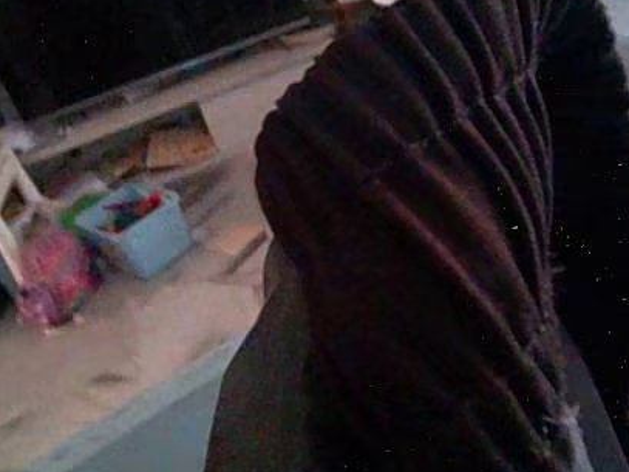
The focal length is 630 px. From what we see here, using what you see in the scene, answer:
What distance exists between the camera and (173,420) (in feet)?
1.166

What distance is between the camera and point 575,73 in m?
0.092

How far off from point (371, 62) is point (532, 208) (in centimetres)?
2.4

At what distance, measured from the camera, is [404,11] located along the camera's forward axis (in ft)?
0.225

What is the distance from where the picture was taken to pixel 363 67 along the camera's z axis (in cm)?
6.6

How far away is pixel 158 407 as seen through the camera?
353mm

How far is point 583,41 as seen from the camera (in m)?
0.087

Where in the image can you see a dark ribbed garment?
(444,271)

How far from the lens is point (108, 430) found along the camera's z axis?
0.346 meters

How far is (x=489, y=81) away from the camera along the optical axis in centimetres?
6.7

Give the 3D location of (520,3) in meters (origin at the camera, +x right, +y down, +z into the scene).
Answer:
(0.025, -0.028, 0.075)

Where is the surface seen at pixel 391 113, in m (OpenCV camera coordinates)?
(0.008, -0.013, 0.065)
